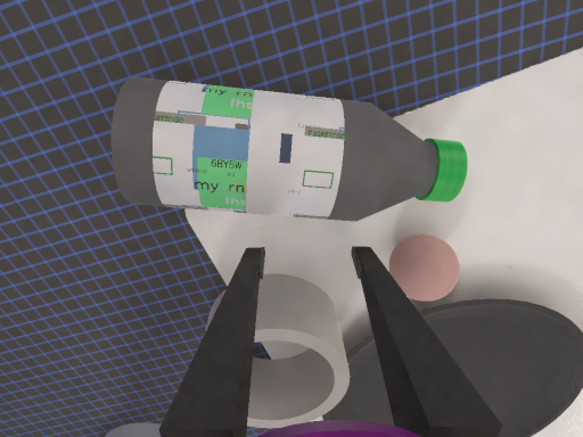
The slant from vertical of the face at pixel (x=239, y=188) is 78°.
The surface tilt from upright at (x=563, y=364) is 66°.
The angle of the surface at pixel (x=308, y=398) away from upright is 0°.
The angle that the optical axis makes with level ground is 61°.
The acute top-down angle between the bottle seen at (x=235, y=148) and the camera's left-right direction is 6°.
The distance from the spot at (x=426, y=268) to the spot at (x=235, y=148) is 123 millimetres.
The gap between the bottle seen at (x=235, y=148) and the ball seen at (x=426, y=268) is 30 millimetres.
